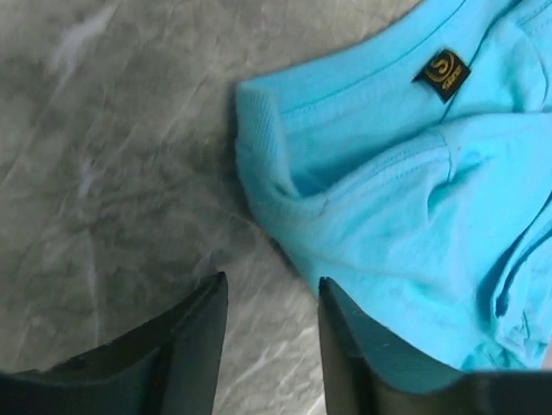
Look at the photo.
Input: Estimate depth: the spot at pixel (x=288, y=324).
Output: About 7.0 in.
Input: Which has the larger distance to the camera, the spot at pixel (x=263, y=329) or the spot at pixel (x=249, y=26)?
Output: The spot at pixel (x=263, y=329), it's more distant.
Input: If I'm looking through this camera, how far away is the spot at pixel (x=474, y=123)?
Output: 7.5 in or so.
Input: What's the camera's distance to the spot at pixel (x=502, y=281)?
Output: It's 9.9 in away.
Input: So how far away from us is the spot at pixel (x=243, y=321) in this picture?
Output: Estimated at 6.4 in.
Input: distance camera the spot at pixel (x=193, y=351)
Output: 3.2 in.
